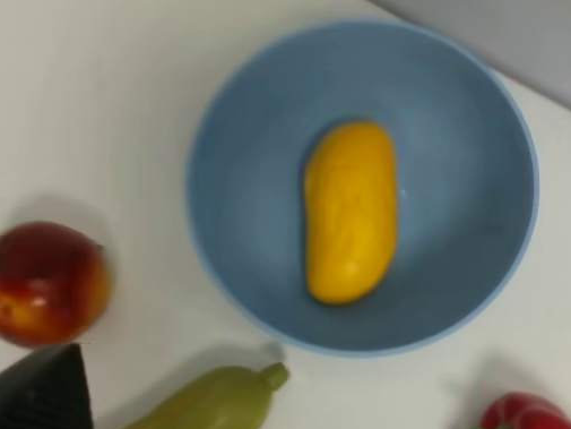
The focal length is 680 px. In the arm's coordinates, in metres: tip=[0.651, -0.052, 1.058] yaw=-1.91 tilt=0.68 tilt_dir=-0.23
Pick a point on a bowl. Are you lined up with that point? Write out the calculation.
Bowl: at (400, 76)
Going straight down, the gripper lands at: (412, 414)
Offset right in the image: about 0.000 m
Offset up in the image: about 0.201 m
Image right, in the arm's axes = (cos(yaw), sin(yaw)) = (cos(-1.91), sin(-1.91)) = (-0.333, -0.943)
Image up, in the arm's axes = (-sin(yaw), cos(yaw)) = (0.943, -0.333)
Move = offset right * image right + offset up * image up = 0.000 * (-0.333, -0.943) + 0.201 * (0.943, -0.333) = (0.190, -0.067) m
Goal = tip + move = (0.651, -0.052) + (0.190, -0.067) = (0.841, -0.119) m
Length of the move = sqrt(0.190^2 + (-0.067)^2) = 0.201 m
Lined up (within 0.02 m)? 0.201 >= 0.02, so no
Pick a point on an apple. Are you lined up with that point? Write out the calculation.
Apple: at (54, 276)
Going straight down, the gripper lands at: (412, 414)
Offset right in the image: about -0.196 m
Offset up in the image: about 0.076 m
Image right, in the arm's axes = (cos(yaw), sin(yaw)) = (cos(-1.91), sin(-1.91)) = (-0.333, -0.943)
Image up, in the arm's axes = (-sin(yaw), cos(yaw)) = (0.943, -0.333)
Move = offset right * image right + offset up * image up = -0.196 * (-0.333, -0.943) + 0.076 * (0.943, -0.333) = (0.137, 0.160) m
Goal = tip + move = (0.651, -0.052) + (0.137, 0.160) = (0.788, 0.108) m
Length of the move = sqrt(0.137^2 + 0.160^2) = 0.211 m
Lined up (within 0.02 m)? 0.211 >= 0.02, so no
